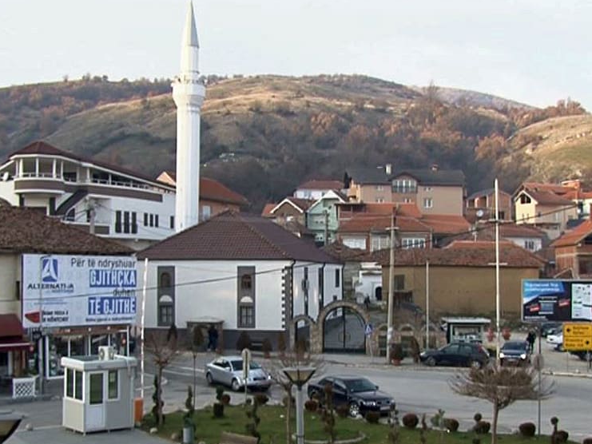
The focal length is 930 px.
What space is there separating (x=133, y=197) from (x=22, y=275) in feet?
118

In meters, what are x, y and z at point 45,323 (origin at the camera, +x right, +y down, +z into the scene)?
(-10.54, 4.26, 38.78)

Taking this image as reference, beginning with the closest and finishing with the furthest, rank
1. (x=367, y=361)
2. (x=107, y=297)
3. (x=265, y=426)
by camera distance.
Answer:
(x=265, y=426), (x=107, y=297), (x=367, y=361)

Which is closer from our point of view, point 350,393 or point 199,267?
point 350,393

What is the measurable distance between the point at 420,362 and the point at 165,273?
17.1m

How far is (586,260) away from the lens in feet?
229

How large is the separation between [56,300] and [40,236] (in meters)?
3.08

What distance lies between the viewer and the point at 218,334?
54430 millimetres

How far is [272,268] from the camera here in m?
54.6

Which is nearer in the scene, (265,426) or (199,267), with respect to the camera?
(265,426)

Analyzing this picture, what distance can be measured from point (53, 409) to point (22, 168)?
38.8m

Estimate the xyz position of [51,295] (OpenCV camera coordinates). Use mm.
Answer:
(-10402, 3110, 39169)

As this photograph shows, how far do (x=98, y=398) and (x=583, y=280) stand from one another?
1242 inches

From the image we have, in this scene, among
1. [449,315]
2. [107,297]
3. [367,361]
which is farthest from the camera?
[449,315]

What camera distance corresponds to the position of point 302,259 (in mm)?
57191

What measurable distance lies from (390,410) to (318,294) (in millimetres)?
32472

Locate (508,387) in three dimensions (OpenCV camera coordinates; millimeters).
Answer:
(4943, 3858, 21644)

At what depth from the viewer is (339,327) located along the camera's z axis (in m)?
62.6

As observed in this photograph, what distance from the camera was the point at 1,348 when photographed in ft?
118

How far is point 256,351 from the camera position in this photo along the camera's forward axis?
175ft

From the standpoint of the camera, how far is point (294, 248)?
5937cm

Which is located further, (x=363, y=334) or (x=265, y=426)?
(x=363, y=334)

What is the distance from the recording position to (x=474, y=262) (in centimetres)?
6610
